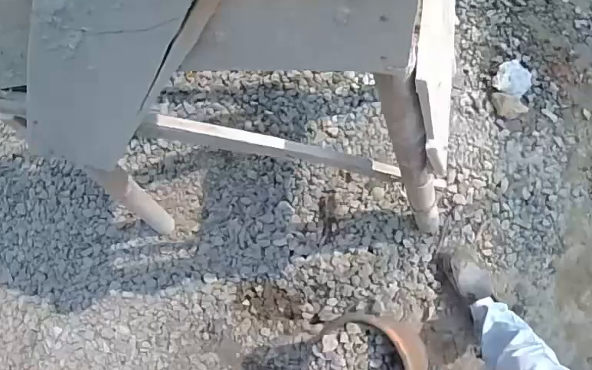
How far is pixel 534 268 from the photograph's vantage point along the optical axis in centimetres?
122.7

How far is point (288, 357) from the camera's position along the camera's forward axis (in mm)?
1270

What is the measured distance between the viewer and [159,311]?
1.323 metres

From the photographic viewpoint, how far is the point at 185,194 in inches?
56.52

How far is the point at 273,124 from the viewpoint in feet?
4.606

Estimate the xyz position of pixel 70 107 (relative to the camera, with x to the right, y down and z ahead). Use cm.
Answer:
(-32.0, -10.7, 59.4)

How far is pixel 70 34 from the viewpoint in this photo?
1.387 ft

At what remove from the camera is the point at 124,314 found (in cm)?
131.1

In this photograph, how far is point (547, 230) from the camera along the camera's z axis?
1241mm

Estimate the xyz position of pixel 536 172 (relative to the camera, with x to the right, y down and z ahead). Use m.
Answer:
(0.717, -0.044, 1.286)

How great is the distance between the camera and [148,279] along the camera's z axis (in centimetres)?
134.7
